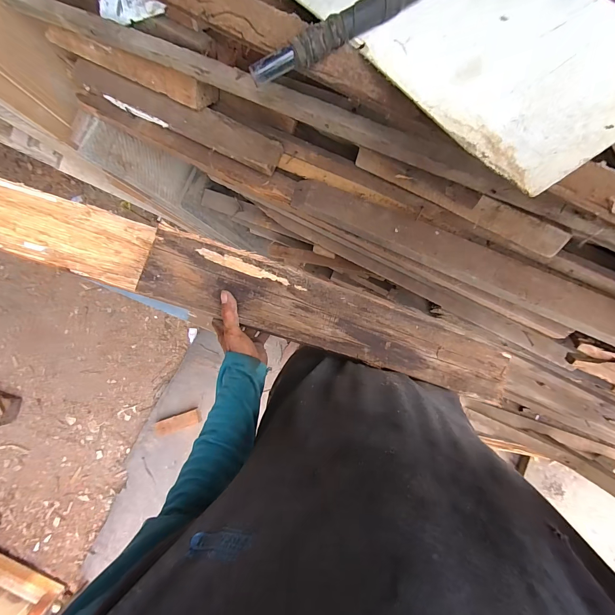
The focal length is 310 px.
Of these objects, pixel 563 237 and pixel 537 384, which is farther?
pixel 537 384

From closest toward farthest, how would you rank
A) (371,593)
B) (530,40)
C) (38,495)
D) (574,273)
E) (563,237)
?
1. (371,593)
2. (530,40)
3. (563,237)
4. (574,273)
5. (38,495)

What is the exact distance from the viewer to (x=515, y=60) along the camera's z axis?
294 millimetres

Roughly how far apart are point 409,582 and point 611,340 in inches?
22.40

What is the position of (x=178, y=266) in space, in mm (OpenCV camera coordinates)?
(-195, -61, 474)

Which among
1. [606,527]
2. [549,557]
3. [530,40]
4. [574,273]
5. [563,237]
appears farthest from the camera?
[606,527]

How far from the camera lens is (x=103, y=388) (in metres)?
1.48

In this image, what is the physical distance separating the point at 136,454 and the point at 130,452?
37 mm

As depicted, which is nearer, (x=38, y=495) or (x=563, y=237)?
(x=563, y=237)

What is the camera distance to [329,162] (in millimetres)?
592

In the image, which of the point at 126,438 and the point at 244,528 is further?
the point at 126,438

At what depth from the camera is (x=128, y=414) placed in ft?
4.78

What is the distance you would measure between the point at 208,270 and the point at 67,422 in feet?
5.03

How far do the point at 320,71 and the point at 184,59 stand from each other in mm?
249

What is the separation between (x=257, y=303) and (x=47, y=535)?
1.85 m

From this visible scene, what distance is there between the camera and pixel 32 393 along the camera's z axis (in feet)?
5.00

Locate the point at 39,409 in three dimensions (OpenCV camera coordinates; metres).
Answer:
(-1.297, 0.492, 1.521)

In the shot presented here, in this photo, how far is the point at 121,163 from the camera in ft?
2.56

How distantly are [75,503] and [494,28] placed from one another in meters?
2.07

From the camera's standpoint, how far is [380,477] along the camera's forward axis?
215mm

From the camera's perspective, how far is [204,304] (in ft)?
1.59

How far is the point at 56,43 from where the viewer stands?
0.62 m

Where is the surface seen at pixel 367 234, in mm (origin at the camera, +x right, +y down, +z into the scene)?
(111, -137, 587)
